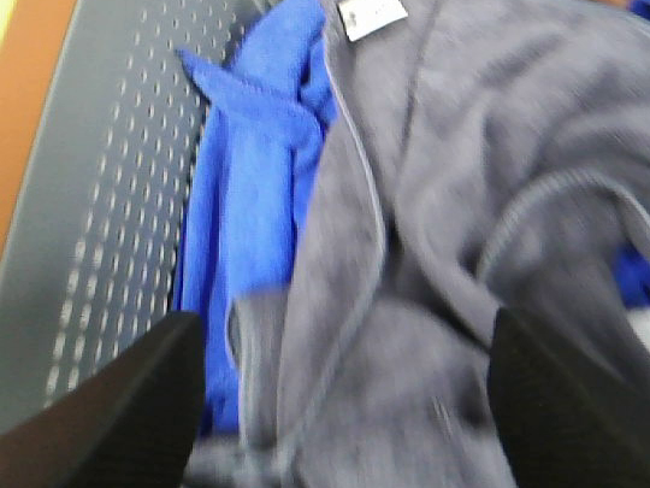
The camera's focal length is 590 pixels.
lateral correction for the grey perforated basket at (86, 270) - Left 8.6cm.
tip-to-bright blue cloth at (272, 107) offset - Left 2.9cm, up 1.7cm and forward 15.3cm.
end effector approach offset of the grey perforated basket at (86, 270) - 8.0cm.
